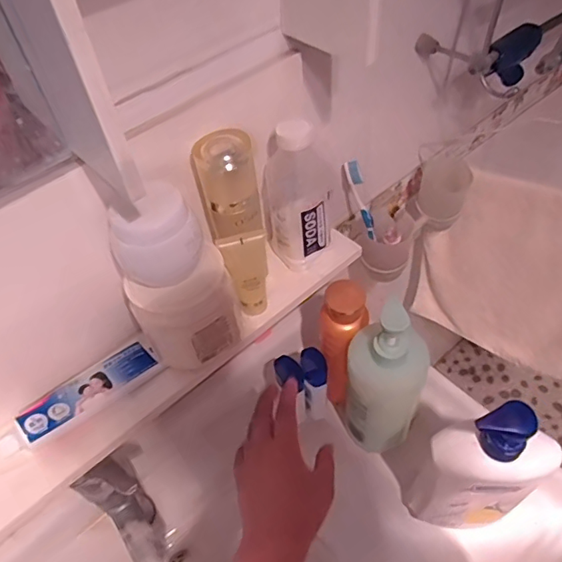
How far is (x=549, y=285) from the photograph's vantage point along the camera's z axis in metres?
0.754

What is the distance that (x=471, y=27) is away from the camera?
0.648 metres

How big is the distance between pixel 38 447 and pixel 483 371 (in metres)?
1.339

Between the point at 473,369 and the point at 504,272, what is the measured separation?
793mm

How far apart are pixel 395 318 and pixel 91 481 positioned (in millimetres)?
340

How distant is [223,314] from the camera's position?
0.442 m

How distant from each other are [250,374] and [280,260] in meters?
0.212

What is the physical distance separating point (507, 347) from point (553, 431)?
70.1cm

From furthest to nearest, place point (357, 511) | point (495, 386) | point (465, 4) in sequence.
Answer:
1. point (495, 386)
2. point (357, 511)
3. point (465, 4)

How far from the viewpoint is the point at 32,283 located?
480 millimetres

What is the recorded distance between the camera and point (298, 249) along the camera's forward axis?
524mm

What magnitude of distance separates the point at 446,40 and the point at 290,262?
0.343 m

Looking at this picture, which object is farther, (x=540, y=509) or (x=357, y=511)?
(x=357, y=511)

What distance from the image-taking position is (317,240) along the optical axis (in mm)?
524

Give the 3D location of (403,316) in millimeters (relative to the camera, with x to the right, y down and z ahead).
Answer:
(119, 34, 489)

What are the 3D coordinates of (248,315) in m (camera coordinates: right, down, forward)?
(-0.034, 0.035, 0.516)

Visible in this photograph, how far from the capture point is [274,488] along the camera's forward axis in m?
0.462

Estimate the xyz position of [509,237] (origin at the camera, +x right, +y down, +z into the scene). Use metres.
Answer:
(0.340, -0.065, 0.753)

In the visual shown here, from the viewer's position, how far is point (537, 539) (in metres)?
0.581

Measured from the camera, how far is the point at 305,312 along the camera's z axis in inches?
28.87

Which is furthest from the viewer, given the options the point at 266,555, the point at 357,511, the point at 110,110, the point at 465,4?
the point at 357,511

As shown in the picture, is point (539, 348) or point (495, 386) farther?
point (495, 386)

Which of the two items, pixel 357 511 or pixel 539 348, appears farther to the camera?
pixel 539 348
